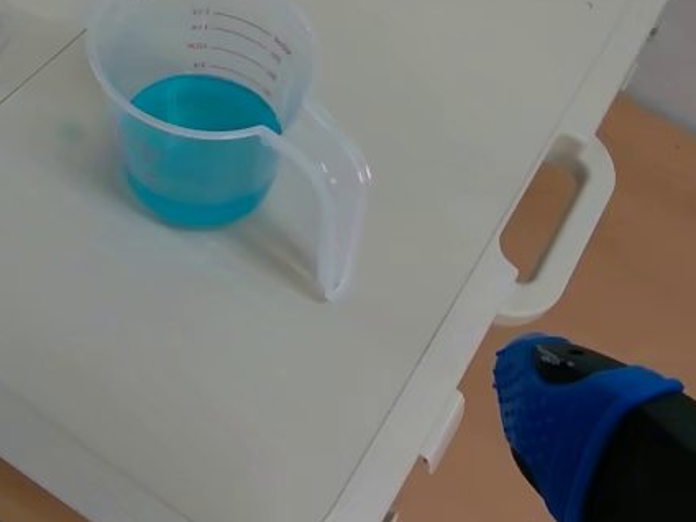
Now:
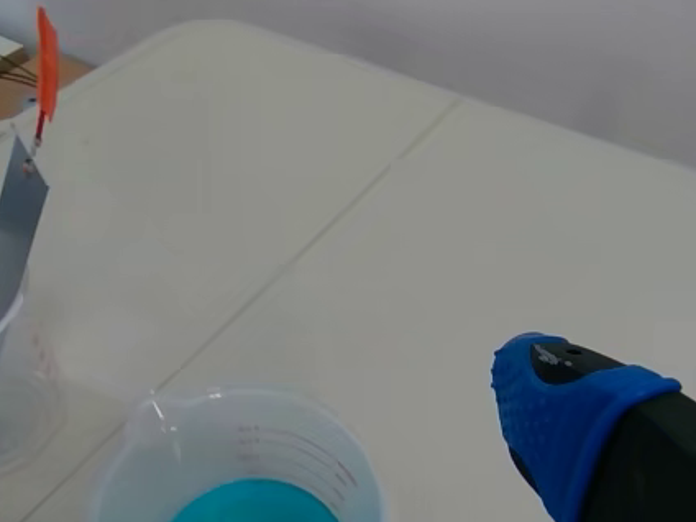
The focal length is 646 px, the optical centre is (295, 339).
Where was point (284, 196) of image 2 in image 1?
out of view
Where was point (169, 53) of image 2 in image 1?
out of view
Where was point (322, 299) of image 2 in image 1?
out of view
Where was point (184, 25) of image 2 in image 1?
out of view
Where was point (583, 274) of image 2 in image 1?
out of view
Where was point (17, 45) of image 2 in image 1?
out of view
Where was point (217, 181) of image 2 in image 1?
out of view
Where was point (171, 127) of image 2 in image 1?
out of view
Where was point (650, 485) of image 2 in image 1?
on the gripper
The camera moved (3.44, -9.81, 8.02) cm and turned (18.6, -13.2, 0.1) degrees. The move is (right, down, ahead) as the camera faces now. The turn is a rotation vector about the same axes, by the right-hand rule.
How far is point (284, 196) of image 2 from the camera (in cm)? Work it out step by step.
Match in image 1: out of view, so can't triangulate
Depth ≈ 42.0 cm
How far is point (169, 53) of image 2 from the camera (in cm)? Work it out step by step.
Match in image 1: out of view, so can't triangulate
Depth ≈ 54.0 cm
